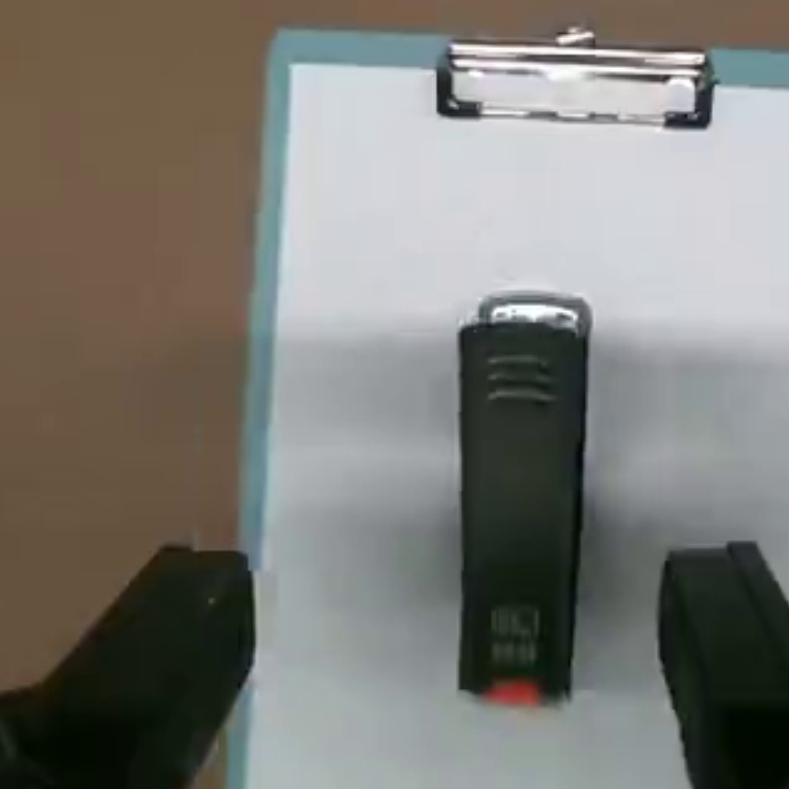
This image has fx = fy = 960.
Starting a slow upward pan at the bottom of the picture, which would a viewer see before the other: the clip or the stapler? the stapler
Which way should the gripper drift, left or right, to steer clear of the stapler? left
